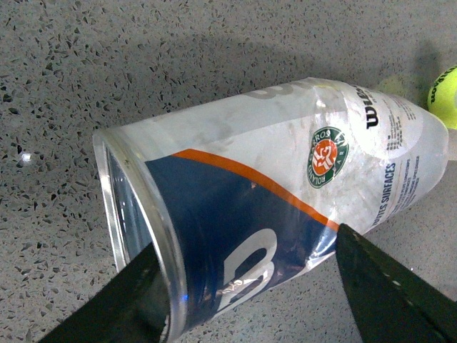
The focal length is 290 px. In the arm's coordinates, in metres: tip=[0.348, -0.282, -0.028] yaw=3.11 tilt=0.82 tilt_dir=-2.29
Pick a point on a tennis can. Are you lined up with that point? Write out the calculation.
Tennis can: at (271, 186)
Where the gripper would land, going straight down: (253, 235)
Offset right in the picture ≈ 0.001 m
Offset up in the picture ≈ 0.017 m
Picture right, in the arm's axes = (cos(yaw), sin(yaw)) = (cos(3.11), sin(3.11)) = (-1.000, 0.032)
Picture up, in the arm's axes = (-sin(yaw), cos(yaw)) = (-0.032, -1.000)
Move = offset right × picture right + offset up × picture up = 0.001 × (-1.000, 0.032) + 0.017 × (-0.032, -1.000) = (-0.002, -0.017) m
Target = tip + move = (0.348, -0.282) + (-0.002, -0.017) = (0.346, -0.299) m
Distance to move = √((-0.002)² + (-0.017)²) = 0.017 m
Lined up (within 0.02 m)? 0.017 < 0.02, so yes
